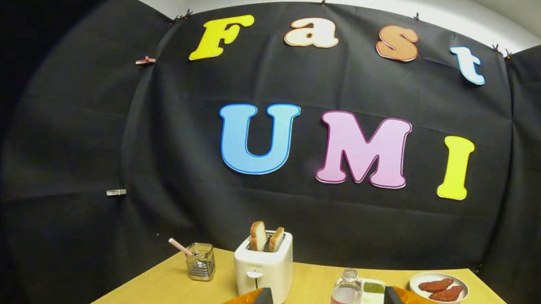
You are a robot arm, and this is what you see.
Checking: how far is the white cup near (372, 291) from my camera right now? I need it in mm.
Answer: I'd estimate 450 mm.
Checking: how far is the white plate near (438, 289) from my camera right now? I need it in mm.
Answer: I'd estimate 391 mm.
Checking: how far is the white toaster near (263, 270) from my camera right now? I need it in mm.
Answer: I'd estimate 421 mm.
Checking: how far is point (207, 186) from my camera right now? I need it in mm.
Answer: I'd estimate 848 mm.
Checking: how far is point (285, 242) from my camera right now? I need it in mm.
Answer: I'd estimate 535 mm.
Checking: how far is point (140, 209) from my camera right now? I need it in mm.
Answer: I'd estimate 891 mm.
